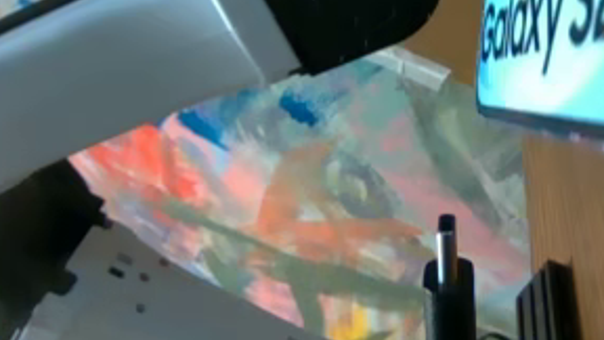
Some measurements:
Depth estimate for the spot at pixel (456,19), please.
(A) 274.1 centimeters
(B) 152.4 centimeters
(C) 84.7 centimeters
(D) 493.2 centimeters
C

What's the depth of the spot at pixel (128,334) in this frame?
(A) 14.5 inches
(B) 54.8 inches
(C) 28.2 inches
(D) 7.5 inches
A

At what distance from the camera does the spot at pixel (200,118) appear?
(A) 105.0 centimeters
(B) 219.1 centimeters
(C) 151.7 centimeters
A

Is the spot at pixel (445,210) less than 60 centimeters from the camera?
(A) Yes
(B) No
B

